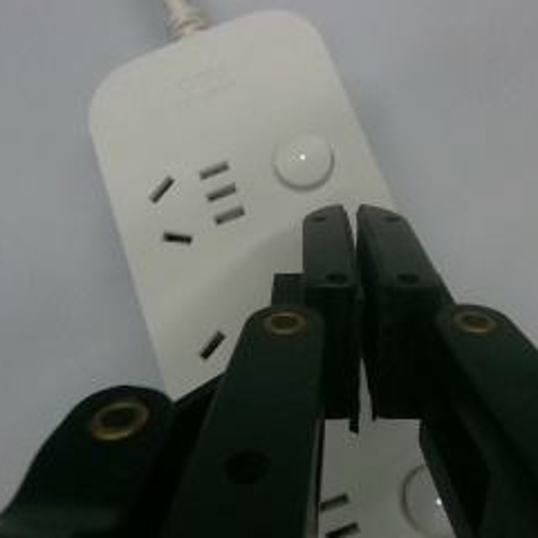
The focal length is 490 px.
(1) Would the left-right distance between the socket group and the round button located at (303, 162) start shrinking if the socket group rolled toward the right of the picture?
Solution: Yes
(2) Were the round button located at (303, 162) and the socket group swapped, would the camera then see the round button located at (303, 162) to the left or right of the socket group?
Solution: Left
